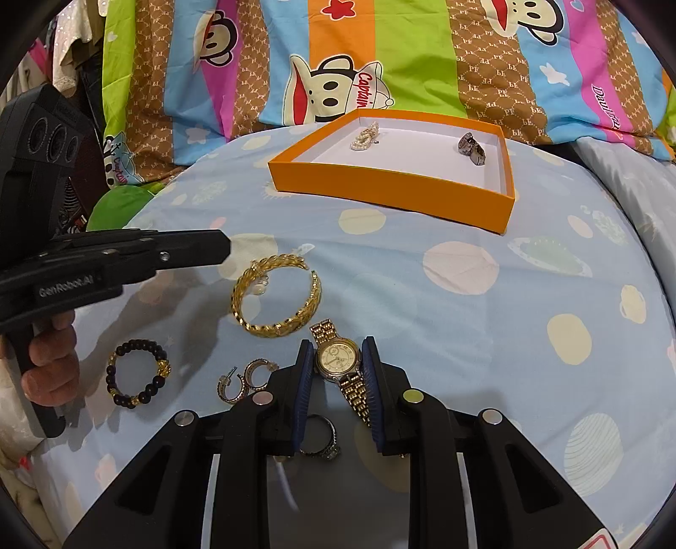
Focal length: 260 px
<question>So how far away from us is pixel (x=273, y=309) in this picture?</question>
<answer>The camera is separated from pixel (x=273, y=309) by 15.1 centimeters.</answer>
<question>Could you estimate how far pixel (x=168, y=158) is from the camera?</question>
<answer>Pixel (x=168, y=158) is at a depth of 48.8 centimeters.</answer>
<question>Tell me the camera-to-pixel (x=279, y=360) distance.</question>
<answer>The distance between the lens and pixel (x=279, y=360) is 12.9 centimeters.</answer>
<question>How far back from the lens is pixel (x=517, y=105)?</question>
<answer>In this image, the depth of pixel (x=517, y=105) is roughly 26.2 centimeters.</answer>
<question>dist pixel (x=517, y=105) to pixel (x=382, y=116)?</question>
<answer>The real-world distance between pixel (x=517, y=105) and pixel (x=382, y=116) is approximately 22.4 centimeters.</answer>
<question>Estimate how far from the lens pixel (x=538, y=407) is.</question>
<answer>Seen from the camera, pixel (x=538, y=407) lies at a depth of 8.7 centimeters.</answer>
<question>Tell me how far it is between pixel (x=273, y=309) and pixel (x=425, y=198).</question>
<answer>The distance of pixel (x=273, y=309) from pixel (x=425, y=198) is about 12.9 centimeters.</answer>
